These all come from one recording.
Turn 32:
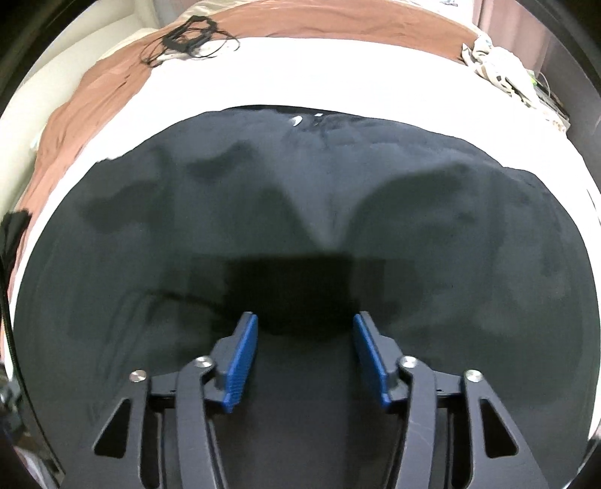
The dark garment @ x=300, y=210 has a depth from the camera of 129 millimetres.
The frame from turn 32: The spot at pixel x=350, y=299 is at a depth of 114 millimetres.
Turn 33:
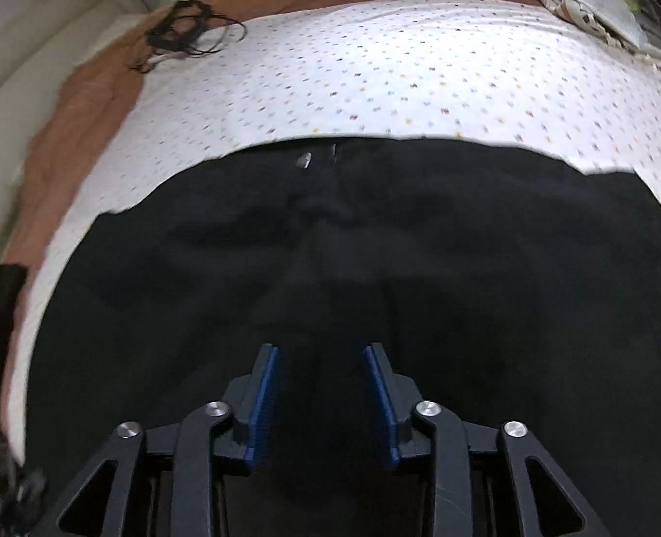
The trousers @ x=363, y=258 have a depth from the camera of 167 millimetres.
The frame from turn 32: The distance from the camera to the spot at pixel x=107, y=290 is 117 millimetres.
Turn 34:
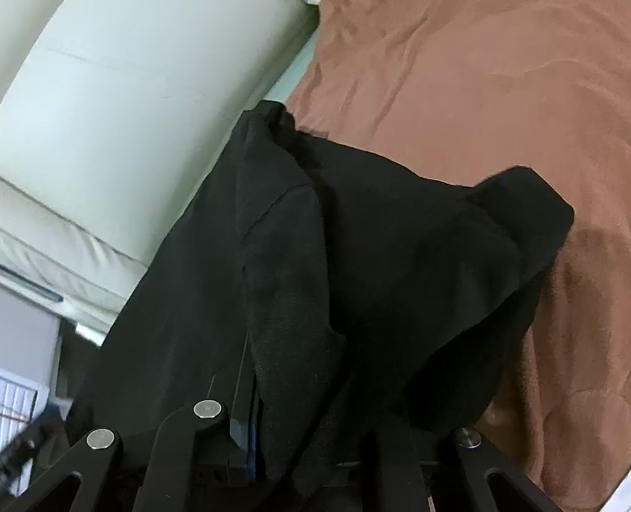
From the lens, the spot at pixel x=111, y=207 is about 556 millimetres away.
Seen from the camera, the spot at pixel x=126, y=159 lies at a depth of 544 millimetres.
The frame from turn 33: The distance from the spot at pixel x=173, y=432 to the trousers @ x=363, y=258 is 128 millimetres.
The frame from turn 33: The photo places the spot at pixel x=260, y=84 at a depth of 340 millimetres.
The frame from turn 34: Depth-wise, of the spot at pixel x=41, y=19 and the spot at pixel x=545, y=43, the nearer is the spot at pixel x=545, y=43.
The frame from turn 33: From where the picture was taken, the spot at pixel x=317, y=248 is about 179 millimetres away.
